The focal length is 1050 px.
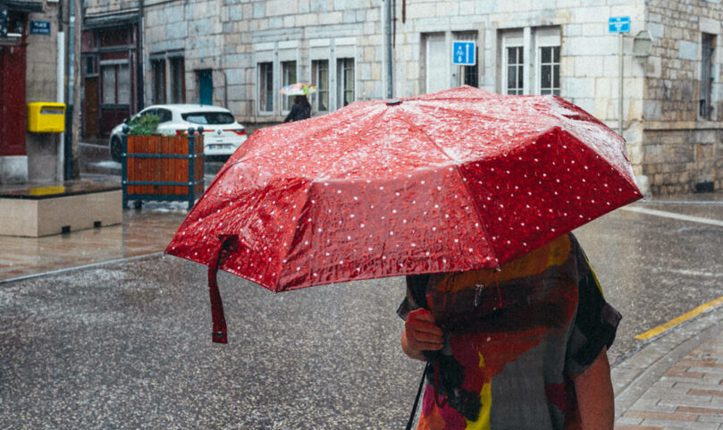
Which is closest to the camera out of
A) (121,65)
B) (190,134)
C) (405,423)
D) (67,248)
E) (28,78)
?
(405,423)

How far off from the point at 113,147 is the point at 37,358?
21.9 metres

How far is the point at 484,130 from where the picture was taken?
90.1 inches

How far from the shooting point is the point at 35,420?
16.8ft

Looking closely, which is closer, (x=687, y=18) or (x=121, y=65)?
(x=687, y=18)

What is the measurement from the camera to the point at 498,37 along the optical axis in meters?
22.8

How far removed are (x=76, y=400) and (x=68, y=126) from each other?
16.1 m

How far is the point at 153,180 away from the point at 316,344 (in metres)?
9.27

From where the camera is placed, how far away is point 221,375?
5.99 metres

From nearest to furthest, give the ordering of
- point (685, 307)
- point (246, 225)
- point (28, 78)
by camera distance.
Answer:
point (246, 225) < point (685, 307) < point (28, 78)

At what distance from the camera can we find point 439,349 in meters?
2.25

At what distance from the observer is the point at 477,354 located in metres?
2.21

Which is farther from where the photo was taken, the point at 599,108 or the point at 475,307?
the point at 599,108

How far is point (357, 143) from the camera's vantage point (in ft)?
7.41

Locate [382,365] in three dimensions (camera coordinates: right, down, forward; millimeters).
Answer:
(127, 890, 6236)

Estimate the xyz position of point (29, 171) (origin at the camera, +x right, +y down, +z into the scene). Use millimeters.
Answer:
(-6466, -854, 20515)

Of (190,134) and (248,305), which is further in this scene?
(190,134)

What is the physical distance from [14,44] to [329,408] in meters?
16.3

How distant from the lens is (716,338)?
6831 millimetres

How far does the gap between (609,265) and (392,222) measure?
339 inches

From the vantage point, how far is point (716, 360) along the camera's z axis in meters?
6.14

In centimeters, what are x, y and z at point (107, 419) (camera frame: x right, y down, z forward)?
(-124, 100, 514)

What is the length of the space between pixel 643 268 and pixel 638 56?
35.6 ft
